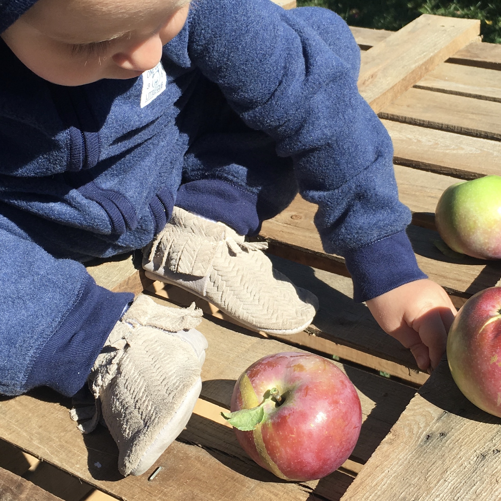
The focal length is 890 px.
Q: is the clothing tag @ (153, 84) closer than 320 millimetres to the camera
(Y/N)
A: N
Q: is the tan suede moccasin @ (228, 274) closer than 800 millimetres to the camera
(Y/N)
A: Y
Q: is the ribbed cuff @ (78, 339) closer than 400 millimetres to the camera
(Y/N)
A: N
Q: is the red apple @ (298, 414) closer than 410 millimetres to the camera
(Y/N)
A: N
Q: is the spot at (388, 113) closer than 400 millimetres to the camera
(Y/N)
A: N
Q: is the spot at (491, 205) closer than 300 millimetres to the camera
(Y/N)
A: N
